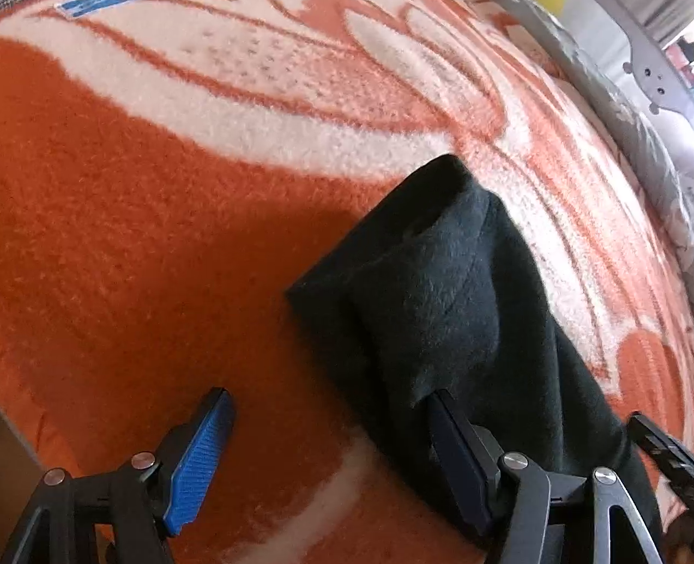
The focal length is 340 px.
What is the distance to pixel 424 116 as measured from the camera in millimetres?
254

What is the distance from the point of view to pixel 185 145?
0.15m

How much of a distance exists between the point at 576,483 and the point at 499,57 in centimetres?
63.1

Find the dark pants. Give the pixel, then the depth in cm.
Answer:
(451, 310), 12.6 cm

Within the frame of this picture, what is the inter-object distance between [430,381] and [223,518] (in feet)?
0.32

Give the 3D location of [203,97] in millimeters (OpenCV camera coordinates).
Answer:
(-86, -115, 170)

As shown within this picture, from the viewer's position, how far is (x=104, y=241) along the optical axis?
0.12 m

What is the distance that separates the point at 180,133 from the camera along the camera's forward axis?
15.4 centimetres

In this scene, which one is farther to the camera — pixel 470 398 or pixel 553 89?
pixel 553 89

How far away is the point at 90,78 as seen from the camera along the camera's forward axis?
0.461 ft

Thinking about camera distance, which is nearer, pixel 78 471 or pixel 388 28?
pixel 78 471

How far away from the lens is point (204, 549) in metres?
0.09

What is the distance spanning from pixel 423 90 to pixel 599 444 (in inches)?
12.86

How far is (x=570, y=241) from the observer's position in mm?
297

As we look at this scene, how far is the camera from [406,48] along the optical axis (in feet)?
1.00

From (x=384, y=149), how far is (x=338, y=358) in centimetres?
14.9

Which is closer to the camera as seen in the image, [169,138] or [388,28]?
[169,138]

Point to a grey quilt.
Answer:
[664, 157]

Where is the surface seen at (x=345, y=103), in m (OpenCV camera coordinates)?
(0.001, -0.129, 0.218)
